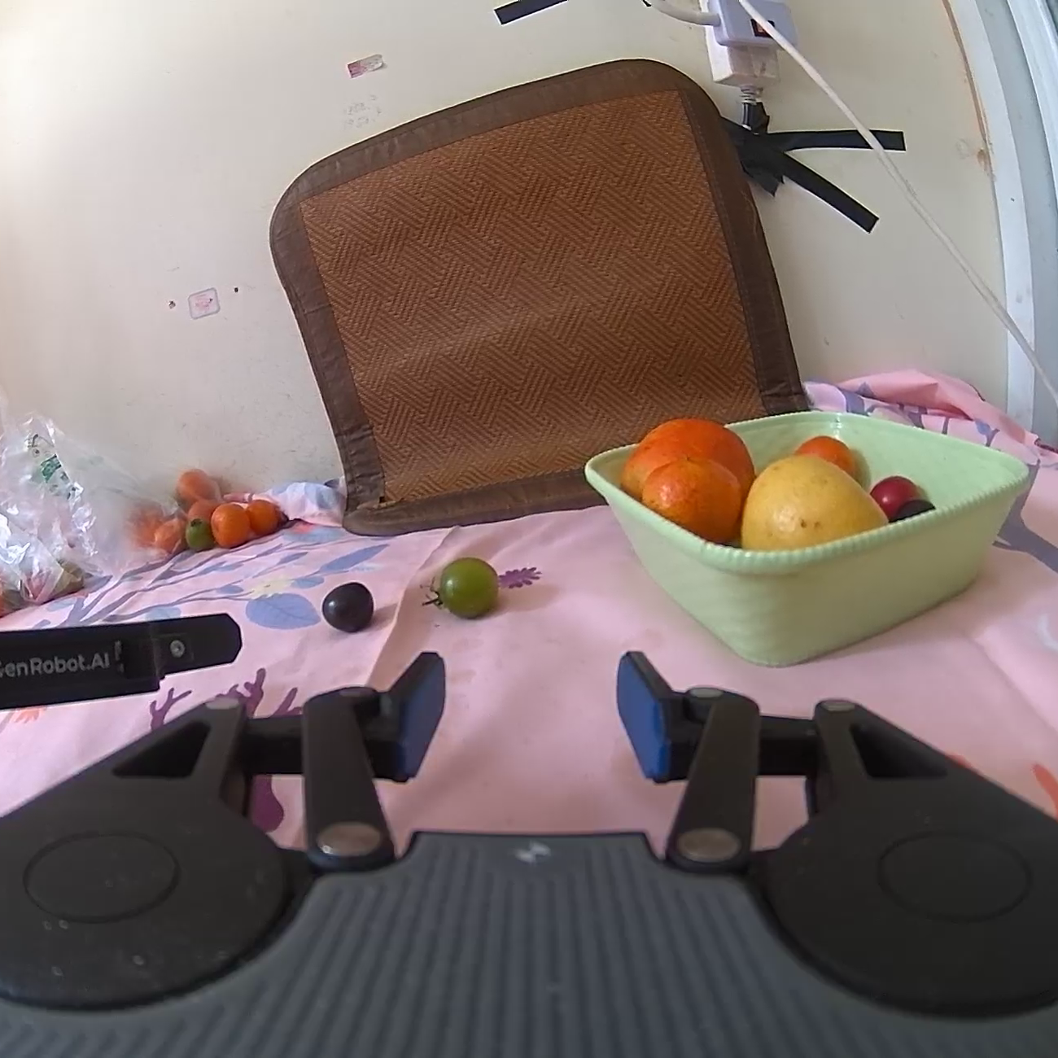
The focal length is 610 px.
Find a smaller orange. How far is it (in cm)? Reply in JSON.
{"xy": [692, 499], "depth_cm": 22.3}
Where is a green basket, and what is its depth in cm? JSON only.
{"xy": [778, 607], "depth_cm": 18.5}
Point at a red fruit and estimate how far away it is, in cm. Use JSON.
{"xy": [896, 493], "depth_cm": 25.7}
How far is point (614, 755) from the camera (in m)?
0.181
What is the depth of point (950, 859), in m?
0.045
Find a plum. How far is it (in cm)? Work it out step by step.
Pixel: (348, 607)
Edges: (348, 583), (348, 632)
Apparent size = 632 - 583 = 49 px
Physical size ≈ 2.5 cm
Depth = focal length × physical size / apparent size = 610 × 2.5 / 49 = 31.1 cm
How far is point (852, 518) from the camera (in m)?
0.191
